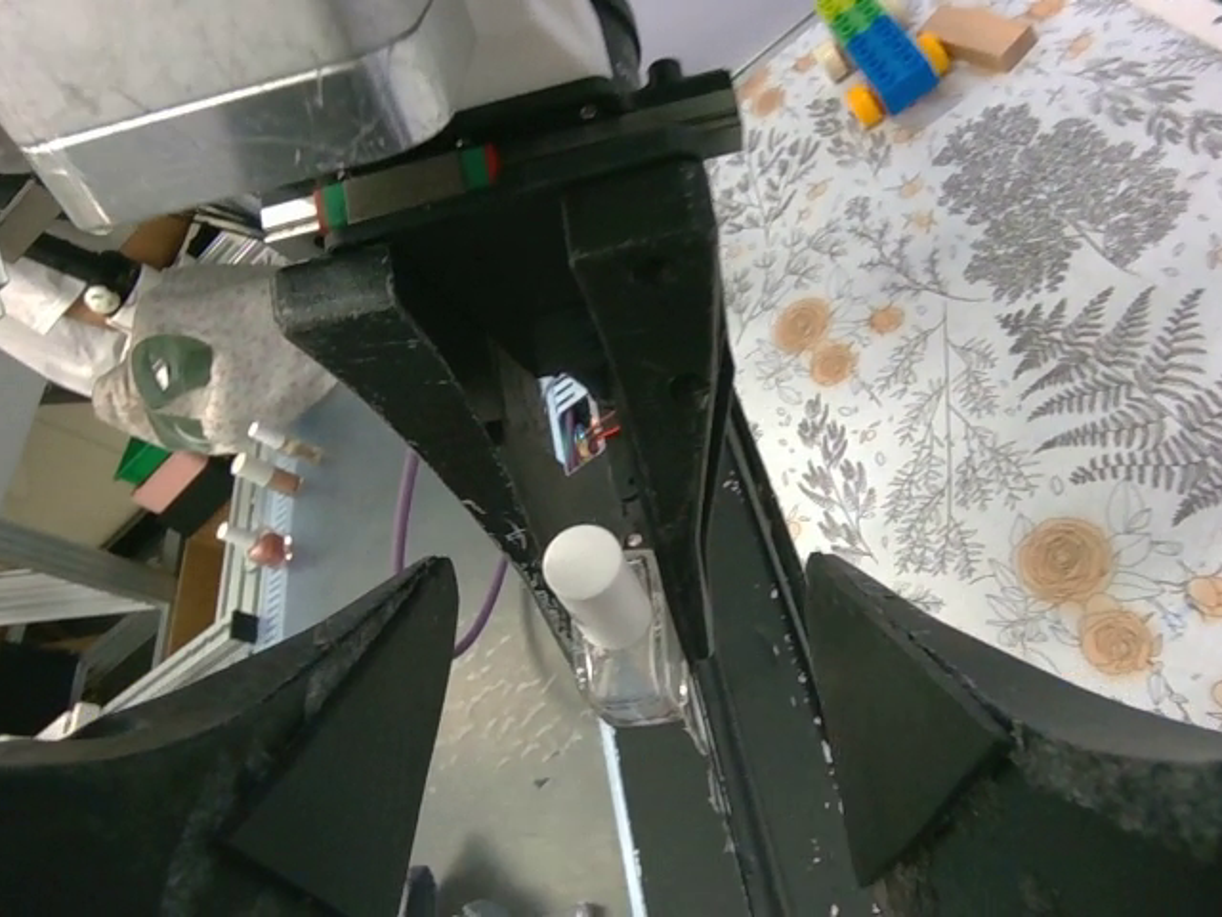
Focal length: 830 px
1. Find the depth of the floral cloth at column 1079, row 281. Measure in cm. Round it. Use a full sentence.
Looking through the camera, the floral cloth at column 1079, row 281 is about 41 cm away.
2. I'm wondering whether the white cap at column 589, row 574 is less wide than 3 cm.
yes
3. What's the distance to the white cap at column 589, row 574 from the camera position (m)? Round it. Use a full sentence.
The range from the camera to the white cap at column 589, row 574 is 0.15 m.
